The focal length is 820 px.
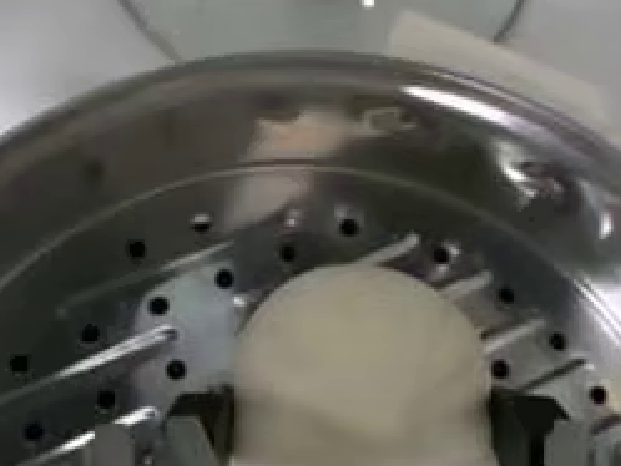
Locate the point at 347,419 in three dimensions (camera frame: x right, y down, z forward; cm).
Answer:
(1.0, 4.9, 21.8)

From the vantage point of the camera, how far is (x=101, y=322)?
286 mm

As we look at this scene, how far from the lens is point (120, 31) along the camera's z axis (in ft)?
1.587

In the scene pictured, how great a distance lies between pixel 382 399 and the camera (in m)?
0.219

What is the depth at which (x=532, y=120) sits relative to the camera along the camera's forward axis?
245 mm

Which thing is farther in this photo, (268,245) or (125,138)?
(268,245)

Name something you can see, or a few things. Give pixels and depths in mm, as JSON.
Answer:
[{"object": "baozi", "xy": [360, 370], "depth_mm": 225}]

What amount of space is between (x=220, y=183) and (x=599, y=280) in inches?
5.49

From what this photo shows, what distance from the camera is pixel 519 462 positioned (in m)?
0.198

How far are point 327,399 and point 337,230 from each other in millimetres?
92

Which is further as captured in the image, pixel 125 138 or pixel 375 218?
pixel 375 218

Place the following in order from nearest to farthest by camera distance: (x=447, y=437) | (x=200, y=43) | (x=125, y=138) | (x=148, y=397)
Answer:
(x=447, y=437) → (x=125, y=138) → (x=148, y=397) → (x=200, y=43)

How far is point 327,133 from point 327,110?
0.65 inches

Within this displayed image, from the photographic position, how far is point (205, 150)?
0.283 metres

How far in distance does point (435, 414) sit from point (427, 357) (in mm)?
16

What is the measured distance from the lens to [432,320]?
23.4 centimetres

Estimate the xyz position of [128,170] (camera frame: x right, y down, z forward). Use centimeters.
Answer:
(-6.1, -2.1, 27.3)

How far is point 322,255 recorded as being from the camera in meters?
0.298
